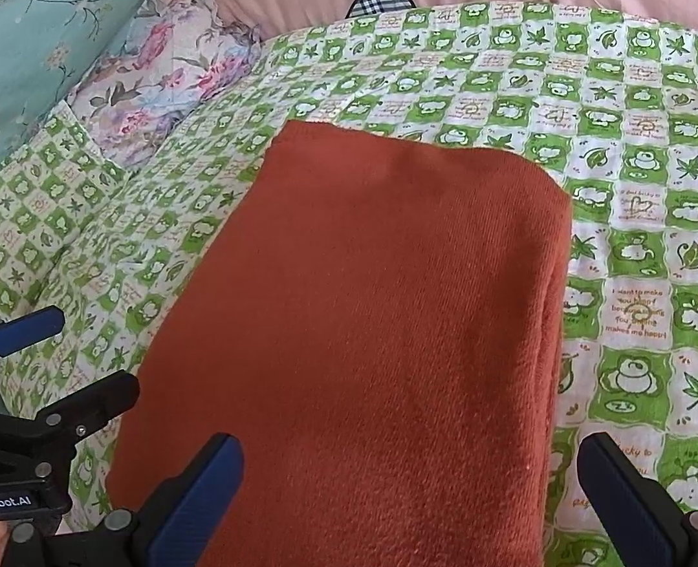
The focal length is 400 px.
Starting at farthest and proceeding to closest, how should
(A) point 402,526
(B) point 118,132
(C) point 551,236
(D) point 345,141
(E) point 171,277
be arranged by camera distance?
(B) point 118,132 → (E) point 171,277 → (D) point 345,141 → (C) point 551,236 → (A) point 402,526

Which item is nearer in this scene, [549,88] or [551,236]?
[551,236]

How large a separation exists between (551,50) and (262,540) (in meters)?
0.492

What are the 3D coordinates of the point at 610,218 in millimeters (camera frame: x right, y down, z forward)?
(175, -49, 225)

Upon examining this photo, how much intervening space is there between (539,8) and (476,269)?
38.8 cm

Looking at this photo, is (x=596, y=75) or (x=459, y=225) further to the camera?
(x=596, y=75)

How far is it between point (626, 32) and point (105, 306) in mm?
624

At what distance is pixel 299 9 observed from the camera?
54.6cm

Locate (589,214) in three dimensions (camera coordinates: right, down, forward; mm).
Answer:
(163, -52, 234)

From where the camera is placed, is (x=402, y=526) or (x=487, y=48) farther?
(x=487, y=48)

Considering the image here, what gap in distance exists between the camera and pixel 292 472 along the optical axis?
153 millimetres

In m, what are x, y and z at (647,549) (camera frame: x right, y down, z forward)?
(0.061, 0.055, 0.051)

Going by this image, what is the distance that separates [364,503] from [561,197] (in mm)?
183

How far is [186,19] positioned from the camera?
1.892ft

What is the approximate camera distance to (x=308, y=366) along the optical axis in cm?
18.1

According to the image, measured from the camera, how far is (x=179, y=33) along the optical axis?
1.890 feet

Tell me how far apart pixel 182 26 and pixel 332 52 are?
330 mm

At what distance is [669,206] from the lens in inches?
8.07

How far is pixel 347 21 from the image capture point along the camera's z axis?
1.640 feet

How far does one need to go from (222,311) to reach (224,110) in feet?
1.474

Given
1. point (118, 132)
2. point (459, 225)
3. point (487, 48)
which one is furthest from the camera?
point (118, 132)

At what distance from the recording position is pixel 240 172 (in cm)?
41.3

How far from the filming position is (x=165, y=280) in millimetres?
344
